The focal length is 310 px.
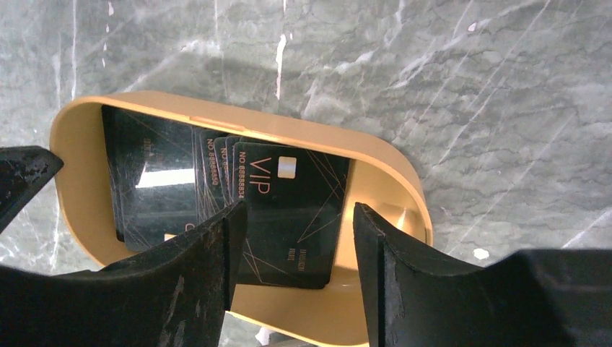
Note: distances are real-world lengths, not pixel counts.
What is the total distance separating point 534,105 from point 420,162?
0.05m

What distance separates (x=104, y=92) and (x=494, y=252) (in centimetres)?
24.2

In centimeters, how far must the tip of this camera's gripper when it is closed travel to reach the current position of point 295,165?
2.2

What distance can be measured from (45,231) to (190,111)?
0.21 metres

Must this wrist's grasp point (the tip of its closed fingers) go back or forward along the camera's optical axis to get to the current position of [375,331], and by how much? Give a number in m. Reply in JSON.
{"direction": "back", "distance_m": 0.051}

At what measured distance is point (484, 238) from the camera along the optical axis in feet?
0.52

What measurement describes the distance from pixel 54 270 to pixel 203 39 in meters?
0.25

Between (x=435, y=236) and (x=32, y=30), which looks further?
(x=32, y=30)

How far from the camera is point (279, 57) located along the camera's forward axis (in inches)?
6.14

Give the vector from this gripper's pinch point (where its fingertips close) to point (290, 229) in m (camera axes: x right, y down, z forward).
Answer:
(-0.006, 0.012, 0.018)

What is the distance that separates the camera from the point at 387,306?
8.2cm

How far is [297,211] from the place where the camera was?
164 mm

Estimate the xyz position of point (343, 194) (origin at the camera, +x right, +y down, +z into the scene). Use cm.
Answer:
(1.7, 1.2, 16.1)

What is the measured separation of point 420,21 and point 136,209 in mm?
177

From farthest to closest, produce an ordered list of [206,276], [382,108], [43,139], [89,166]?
1. [43,139]
2. [89,166]
3. [382,108]
4. [206,276]

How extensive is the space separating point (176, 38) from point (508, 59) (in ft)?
0.53

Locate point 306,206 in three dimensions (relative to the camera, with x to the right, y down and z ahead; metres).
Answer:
(-0.003, 0.018, 0.163)

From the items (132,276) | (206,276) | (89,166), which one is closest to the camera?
(132,276)

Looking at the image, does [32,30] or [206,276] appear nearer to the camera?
[206,276]

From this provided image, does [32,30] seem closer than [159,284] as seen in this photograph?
No

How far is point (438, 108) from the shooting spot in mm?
145

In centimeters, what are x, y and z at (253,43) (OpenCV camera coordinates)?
(-2.9, -6.5, 15.7)

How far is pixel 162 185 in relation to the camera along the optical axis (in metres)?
0.17

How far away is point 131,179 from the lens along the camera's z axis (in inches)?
6.80

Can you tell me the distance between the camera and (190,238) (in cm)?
10.0

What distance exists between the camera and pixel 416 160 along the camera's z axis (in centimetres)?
15.6

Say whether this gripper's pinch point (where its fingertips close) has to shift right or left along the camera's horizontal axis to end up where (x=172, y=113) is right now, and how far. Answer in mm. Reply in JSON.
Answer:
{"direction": "left", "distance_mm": 53}
